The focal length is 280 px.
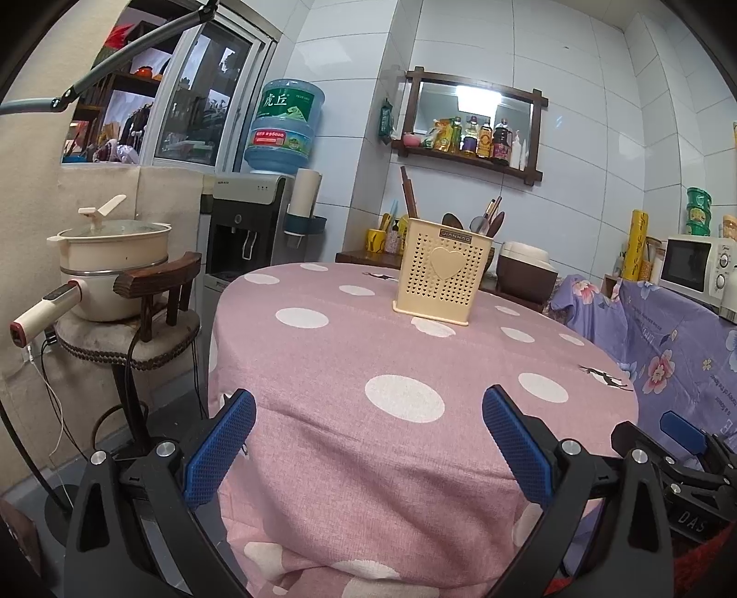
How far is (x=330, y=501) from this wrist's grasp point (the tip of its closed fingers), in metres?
0.100

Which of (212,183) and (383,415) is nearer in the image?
(383,415)

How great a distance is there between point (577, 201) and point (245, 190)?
1.535m

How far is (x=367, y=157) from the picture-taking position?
3.540ft

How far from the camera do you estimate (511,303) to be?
0.768 meters

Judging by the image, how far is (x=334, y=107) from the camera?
3.207 feet

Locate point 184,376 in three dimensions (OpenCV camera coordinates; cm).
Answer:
(-81.4, 30.0, 102.5)

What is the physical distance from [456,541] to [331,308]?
35.0cm

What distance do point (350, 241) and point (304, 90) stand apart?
666 mm

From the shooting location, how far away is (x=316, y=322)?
0.361m

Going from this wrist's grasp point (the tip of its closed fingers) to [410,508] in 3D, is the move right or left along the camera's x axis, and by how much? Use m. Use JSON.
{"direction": "right", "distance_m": 0.027}

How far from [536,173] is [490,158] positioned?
0.824ft

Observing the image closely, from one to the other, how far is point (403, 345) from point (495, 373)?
118 mm

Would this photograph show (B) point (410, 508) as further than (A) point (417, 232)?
No

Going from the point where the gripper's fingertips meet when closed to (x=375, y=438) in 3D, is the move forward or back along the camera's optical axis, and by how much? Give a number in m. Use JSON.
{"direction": "forward", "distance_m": 0.049}

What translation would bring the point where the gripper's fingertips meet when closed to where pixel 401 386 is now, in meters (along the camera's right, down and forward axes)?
(0.030, 0.037, 0.121)

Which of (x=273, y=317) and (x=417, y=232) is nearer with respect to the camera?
(x=273, y=317)

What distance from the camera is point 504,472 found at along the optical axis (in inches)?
6.09

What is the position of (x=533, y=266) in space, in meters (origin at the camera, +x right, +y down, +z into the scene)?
(0.547, -0.140, 0.823)

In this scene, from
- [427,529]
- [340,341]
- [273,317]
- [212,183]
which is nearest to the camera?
[427,529]

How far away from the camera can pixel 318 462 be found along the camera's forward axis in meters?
0.172

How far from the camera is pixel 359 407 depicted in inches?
8.30

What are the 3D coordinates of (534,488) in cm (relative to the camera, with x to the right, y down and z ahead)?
(4.8, 5.3, 6.0)

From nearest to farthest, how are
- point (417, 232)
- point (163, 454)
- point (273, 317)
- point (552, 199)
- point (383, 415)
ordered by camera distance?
point (163, 454) → point (383, 415) → point (273, 317) → point (417, 232) → point (552, 199)

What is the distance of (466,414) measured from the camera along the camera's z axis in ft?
0.723

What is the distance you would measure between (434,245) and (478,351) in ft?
0.580

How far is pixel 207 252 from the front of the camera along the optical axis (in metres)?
0.983
